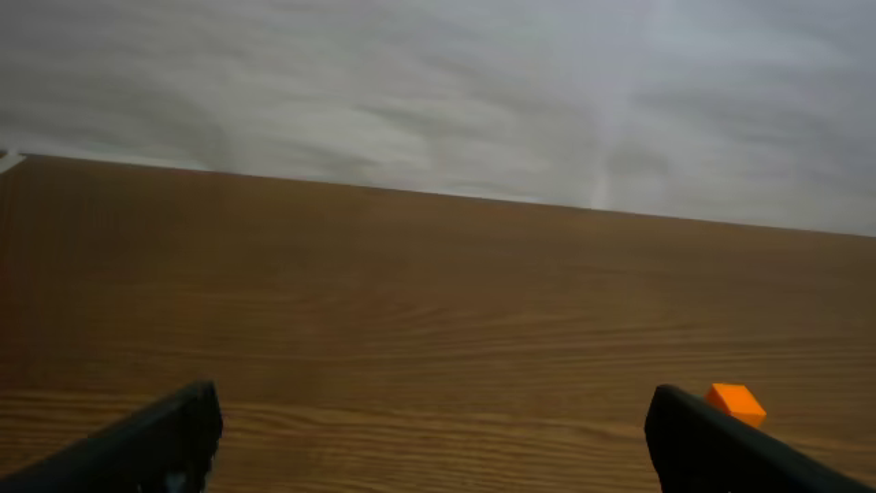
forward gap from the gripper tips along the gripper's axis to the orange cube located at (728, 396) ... 7 in
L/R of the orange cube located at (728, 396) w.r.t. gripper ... Right
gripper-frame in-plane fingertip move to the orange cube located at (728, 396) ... 8 in right and 6 in down
